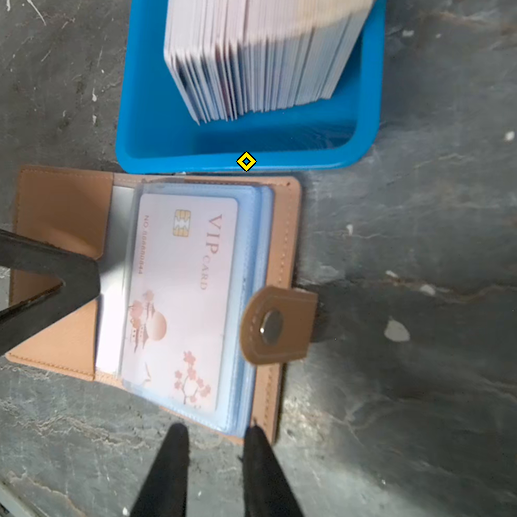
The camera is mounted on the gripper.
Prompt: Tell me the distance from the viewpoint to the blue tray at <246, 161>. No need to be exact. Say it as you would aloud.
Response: One hundred fourteen millimetres

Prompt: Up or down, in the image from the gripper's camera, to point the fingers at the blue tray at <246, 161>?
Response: Up

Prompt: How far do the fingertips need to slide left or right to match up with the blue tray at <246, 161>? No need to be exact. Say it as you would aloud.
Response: Right: eight millimetres

